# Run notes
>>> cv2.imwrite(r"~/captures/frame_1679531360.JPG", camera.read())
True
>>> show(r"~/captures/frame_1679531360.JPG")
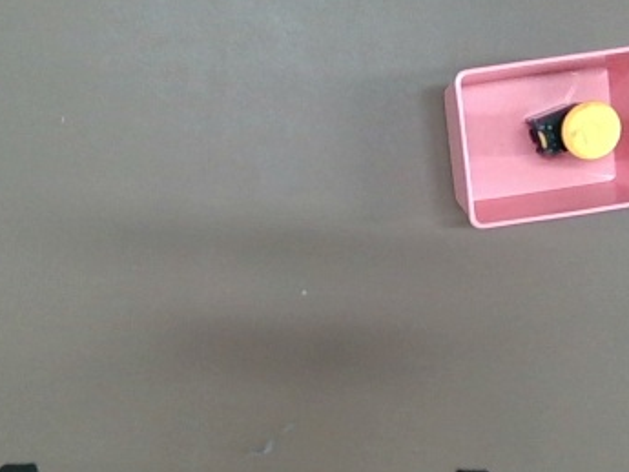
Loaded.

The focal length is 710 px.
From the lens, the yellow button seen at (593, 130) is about 18.5 in away.
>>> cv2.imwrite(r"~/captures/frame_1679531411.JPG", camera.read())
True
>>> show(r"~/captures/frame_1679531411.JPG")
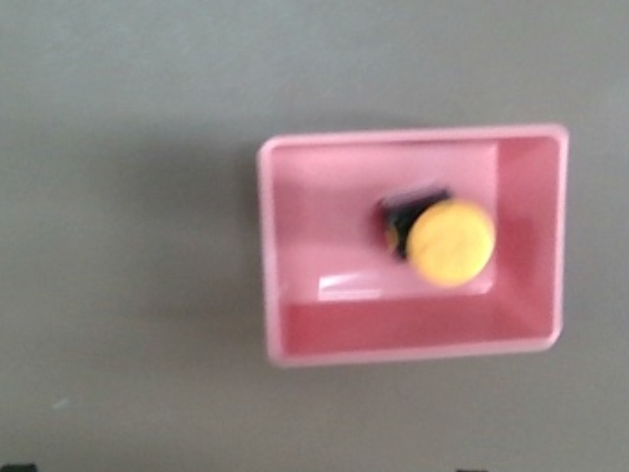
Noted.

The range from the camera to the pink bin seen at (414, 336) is 14.5 in.
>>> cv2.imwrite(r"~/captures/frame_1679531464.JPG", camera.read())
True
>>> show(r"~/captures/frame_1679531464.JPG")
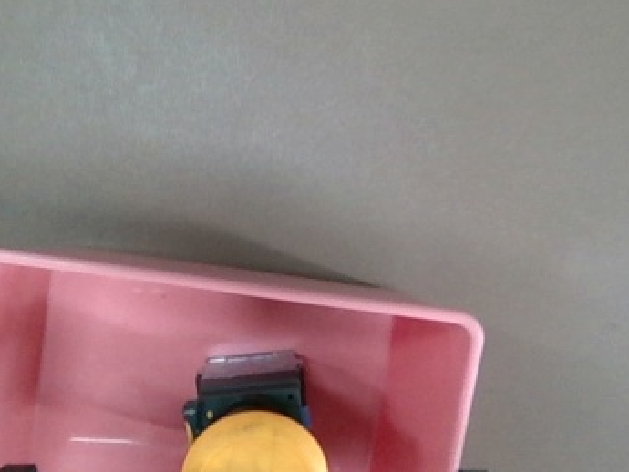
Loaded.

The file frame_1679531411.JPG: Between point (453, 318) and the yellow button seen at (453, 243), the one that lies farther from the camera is point (453, 318).
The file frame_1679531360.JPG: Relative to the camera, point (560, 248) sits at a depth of 22.3 in.
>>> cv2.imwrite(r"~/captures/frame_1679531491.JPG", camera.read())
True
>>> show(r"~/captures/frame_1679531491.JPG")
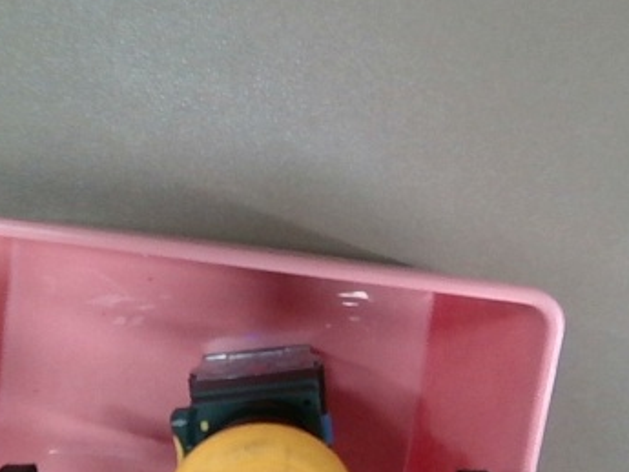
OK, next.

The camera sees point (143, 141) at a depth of 8.1 in.
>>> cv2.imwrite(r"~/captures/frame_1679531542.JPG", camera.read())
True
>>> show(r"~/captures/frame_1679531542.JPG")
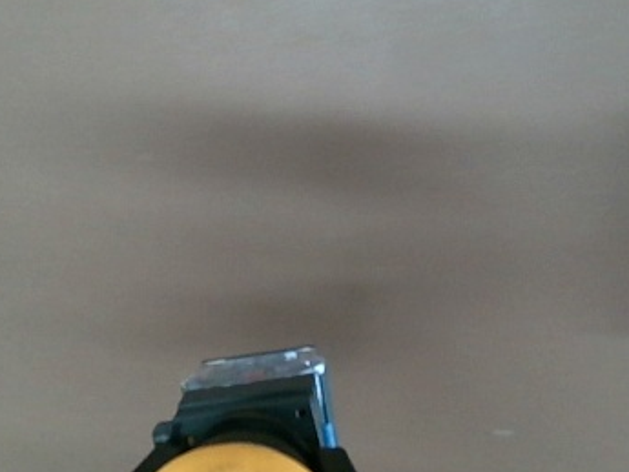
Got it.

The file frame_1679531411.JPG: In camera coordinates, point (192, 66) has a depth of 14.8 in.
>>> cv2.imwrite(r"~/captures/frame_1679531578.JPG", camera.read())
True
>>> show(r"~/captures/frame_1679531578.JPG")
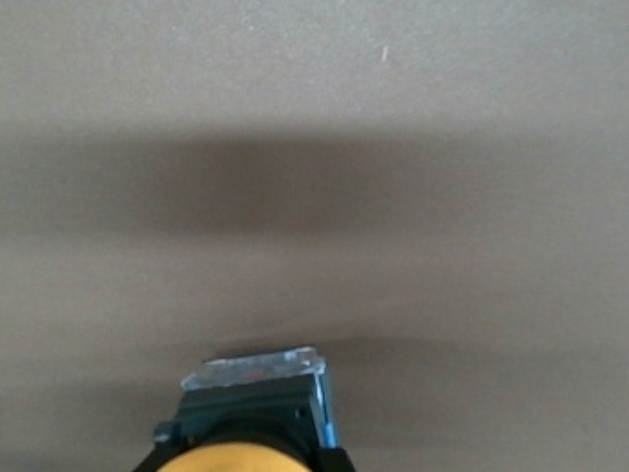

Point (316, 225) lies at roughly 7.8 in from the camera.
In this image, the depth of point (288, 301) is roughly 8.0 in.
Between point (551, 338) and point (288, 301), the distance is 3.0 in.
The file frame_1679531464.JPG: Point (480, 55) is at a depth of 10.2 in.
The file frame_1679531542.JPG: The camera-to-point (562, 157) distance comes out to 13.1 in.
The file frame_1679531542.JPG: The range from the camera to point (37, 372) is 14.5 in.
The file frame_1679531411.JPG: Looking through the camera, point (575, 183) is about 16.2 in away.
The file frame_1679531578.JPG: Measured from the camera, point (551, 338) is 8.1 in away.
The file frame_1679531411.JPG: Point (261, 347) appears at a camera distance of 16.1 in.
